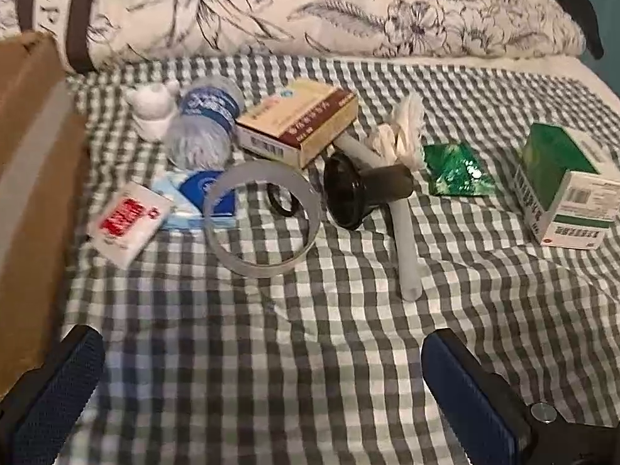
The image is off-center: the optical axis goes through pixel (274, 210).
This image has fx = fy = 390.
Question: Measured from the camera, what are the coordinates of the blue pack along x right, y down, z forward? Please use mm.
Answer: (-52, -21, 296)

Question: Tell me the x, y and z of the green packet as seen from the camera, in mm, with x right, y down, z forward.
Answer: (171, -44, 310)

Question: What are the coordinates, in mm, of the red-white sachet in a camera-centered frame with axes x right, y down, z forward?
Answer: (-102, 3, 279)

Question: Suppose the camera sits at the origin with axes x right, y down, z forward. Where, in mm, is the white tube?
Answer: (106, 17, 272)

